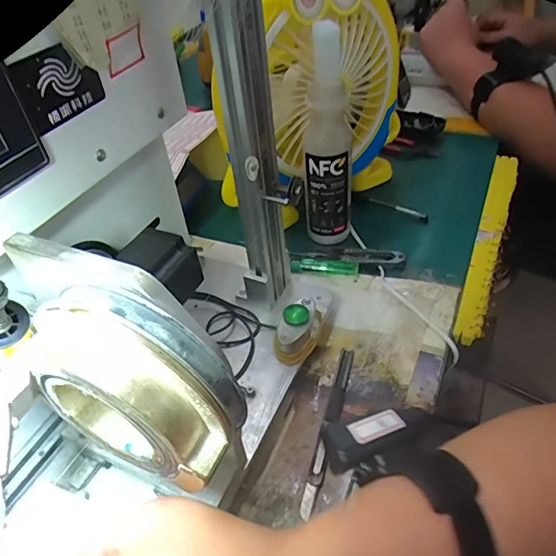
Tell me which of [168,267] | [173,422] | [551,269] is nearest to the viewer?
[173,422]

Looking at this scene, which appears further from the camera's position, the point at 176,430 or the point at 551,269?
the point at 551,269

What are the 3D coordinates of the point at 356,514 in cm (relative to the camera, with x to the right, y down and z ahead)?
(4.1, 12.4, 23.2)

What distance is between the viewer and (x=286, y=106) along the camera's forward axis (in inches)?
20.22

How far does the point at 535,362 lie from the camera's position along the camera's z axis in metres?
1.389

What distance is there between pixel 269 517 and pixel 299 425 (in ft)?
0.245

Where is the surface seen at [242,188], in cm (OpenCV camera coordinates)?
(-2.8, -7.0, 34.9)

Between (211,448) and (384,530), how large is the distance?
100 mm

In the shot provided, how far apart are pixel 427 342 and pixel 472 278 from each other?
0.097 meters

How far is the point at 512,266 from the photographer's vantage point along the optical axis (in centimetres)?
111.6

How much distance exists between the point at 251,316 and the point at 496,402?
0.978 metres

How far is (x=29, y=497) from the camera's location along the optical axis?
11.88 inches

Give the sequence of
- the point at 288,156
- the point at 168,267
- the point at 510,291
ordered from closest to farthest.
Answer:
the point at 168,267 → the point at 288,156 → the point at 510,291

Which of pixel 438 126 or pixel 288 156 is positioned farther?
pixel 438 126

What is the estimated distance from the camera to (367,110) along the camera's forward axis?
1.797 ft

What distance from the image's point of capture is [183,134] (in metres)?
0.560

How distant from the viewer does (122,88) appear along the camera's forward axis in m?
0.307

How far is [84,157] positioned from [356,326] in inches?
10.97

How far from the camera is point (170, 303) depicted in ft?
0.704

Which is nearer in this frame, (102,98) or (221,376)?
(221,376)

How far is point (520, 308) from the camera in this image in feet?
4.136

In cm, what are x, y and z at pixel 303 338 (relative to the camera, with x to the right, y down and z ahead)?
(2.2, 5.3, 38.9)

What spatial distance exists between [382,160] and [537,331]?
97.2cm
